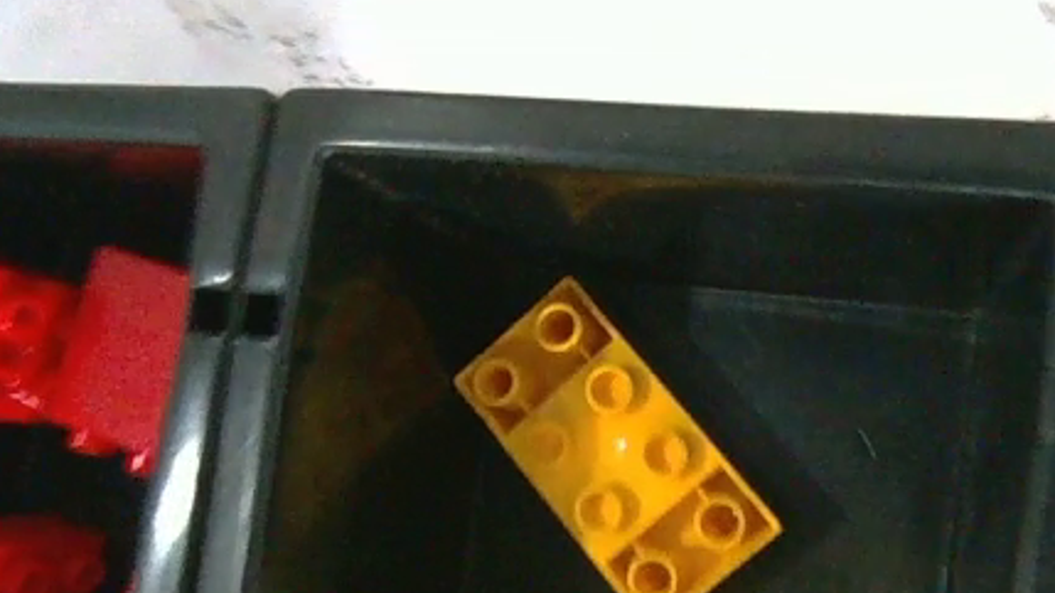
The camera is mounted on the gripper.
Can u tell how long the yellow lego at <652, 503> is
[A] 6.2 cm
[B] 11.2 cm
A
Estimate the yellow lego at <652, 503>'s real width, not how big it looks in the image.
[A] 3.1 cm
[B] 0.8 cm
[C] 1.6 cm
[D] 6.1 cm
A
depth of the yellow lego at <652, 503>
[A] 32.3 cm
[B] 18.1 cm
B
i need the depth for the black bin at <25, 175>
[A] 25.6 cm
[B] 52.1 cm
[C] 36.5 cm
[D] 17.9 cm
D
